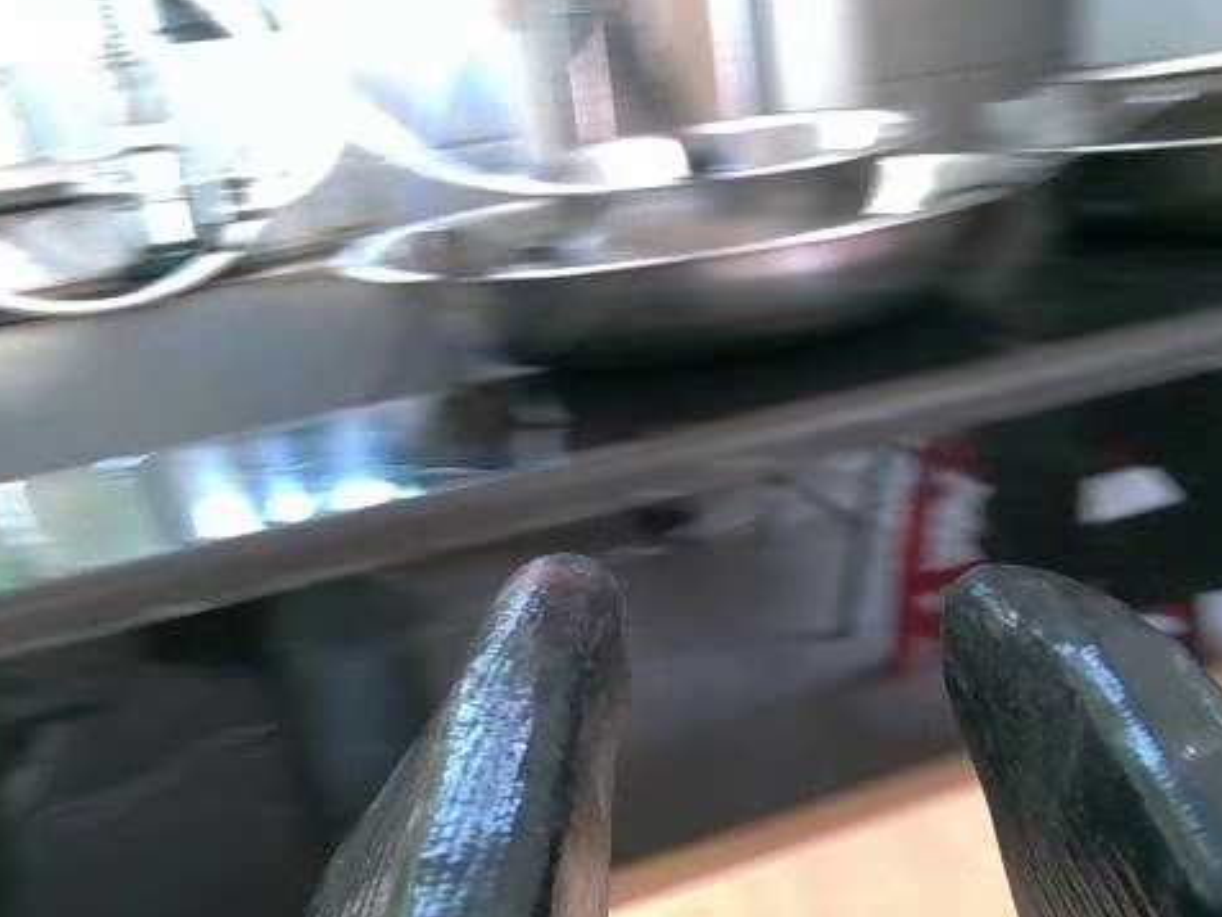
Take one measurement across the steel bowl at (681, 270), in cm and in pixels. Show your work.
True size: about 14.6 cm
Edges: (426, 301), (997, 232)
Apparent size = sqrt((997 - 426)^2 + (301 - 232)^2) = 575 px
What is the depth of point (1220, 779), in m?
0.06
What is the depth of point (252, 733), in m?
0.21
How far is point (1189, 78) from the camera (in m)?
0.31
